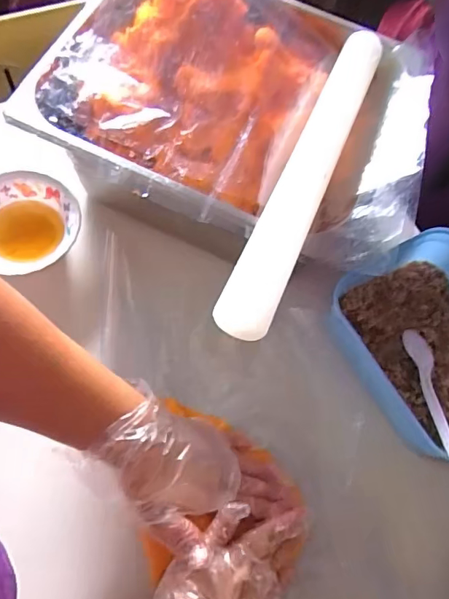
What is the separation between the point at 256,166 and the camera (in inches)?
15.98

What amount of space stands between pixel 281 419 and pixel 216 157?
0.252 metres

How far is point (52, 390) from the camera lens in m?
0.322

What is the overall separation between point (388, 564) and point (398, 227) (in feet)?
0.959

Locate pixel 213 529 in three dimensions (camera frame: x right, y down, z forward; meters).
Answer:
(-0.009, 0.189, 0.387)

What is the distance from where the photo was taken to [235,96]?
1.345ft

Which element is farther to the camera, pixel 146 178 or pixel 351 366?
pixel 351 366

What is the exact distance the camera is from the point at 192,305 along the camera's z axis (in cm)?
49.3

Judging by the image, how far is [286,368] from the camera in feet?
1.559

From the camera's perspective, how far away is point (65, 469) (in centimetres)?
41.3

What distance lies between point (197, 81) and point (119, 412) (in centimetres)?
29.3

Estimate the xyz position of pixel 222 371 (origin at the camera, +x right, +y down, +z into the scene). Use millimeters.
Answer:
(-2, 73, 480)

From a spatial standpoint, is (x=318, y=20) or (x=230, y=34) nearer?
(x=230, y=34)

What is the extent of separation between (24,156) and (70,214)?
13.8 centimetres

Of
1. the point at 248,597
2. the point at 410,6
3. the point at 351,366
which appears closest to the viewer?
the point at 248,597

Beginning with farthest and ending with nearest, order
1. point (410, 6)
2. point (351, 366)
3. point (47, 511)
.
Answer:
point (410, 6), point (351, 366), point (47, 511)

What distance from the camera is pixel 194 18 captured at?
42.5 cm

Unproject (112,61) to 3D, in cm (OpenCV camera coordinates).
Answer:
(-10.4, -22.2, 44.2)

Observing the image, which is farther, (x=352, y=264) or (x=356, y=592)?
(x=356, y=592)

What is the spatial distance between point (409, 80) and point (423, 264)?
186mm

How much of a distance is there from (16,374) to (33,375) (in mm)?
11

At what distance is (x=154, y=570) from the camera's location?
1.322 ft

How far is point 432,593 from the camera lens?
1.320 feet
